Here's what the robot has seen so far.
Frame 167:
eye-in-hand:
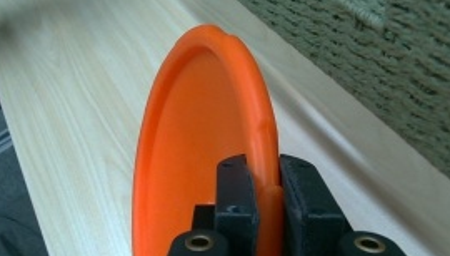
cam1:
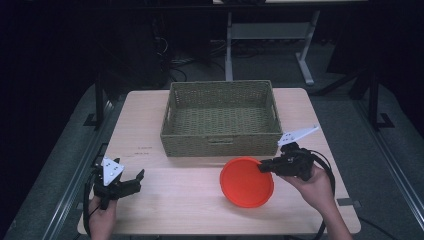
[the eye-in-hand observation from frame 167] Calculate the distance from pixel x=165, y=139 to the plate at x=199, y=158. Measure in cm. Close to 3.8 cm.
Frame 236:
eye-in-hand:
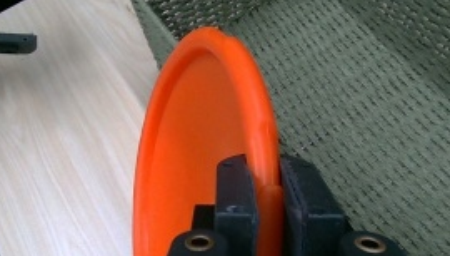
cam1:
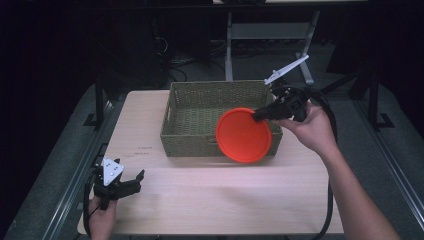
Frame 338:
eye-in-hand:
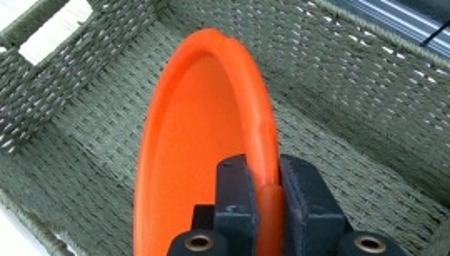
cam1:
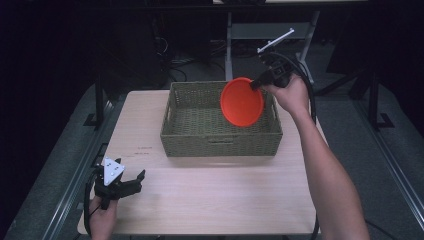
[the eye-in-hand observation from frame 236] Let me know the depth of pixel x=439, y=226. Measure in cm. Maybe 32.3 cm.
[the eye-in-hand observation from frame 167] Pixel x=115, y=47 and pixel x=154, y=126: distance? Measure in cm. Best guess: 16.8 cm.
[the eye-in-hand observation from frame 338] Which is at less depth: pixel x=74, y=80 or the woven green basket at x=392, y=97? The woven green basket at x=392, y=97 is the nearer one.
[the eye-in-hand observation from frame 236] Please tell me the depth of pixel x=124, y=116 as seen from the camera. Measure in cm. That's 42.6 cm.
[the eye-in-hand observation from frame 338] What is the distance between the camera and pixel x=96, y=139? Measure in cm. That's 38.8 cm.
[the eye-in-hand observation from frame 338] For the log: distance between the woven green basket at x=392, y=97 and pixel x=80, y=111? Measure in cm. Close to 31.7 cm.
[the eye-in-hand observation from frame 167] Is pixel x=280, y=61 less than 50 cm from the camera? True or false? true
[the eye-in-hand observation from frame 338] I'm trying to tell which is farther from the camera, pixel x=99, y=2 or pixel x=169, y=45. I think pixel x=169, y=45.
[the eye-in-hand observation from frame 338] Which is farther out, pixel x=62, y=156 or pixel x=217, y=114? Farther: pixel x=62, y=156
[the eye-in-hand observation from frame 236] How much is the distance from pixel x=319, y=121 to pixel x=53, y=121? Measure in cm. Around 30.8 cm, point to point.
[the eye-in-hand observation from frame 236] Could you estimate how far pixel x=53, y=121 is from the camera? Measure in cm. It's roughly 43.5 cm from the lens.
